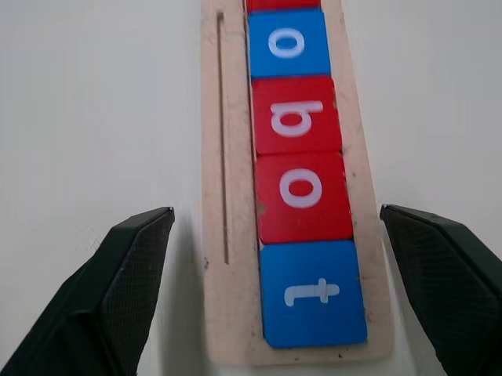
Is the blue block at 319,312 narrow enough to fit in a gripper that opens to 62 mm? Yep.
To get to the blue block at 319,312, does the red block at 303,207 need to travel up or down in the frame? Down.
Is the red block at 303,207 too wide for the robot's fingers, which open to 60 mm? Nope.
